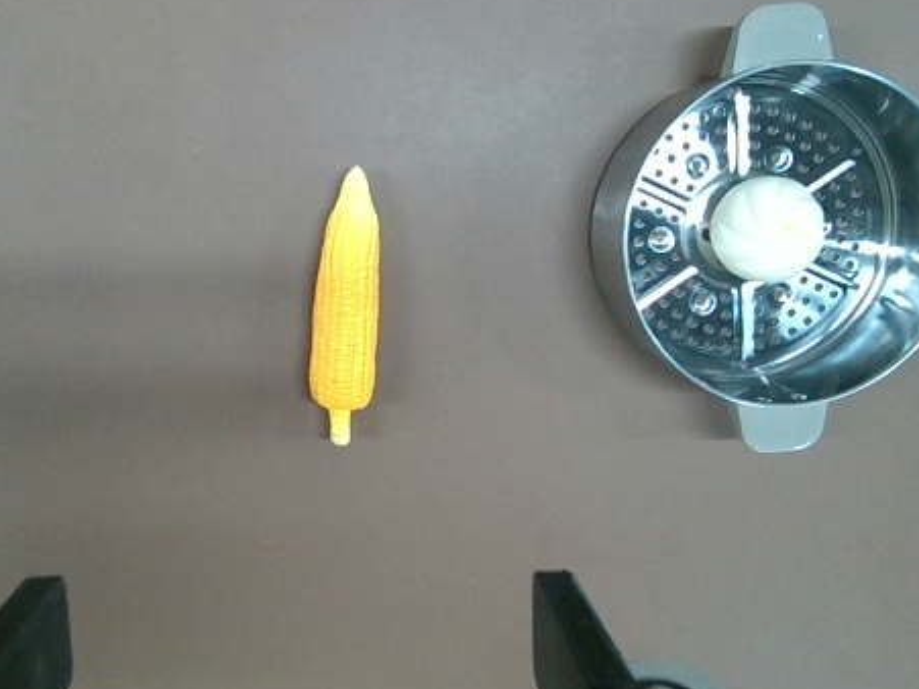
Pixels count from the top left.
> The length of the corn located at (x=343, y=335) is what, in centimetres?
21.4
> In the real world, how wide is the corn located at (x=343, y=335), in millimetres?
47
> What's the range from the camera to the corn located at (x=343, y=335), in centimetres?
58.2
